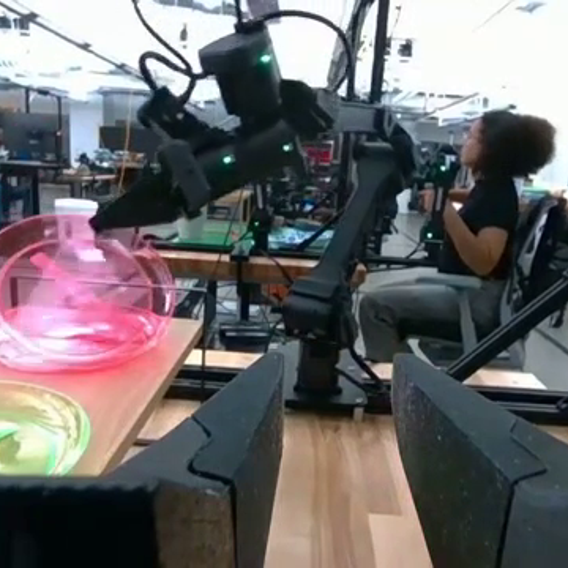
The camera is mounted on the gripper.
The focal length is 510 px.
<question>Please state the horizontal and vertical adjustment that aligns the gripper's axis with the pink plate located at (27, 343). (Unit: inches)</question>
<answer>9.2 inches to the left, 5.1 inches down</answer>
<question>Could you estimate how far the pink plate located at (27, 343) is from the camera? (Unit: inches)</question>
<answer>16.5 inches</answer>
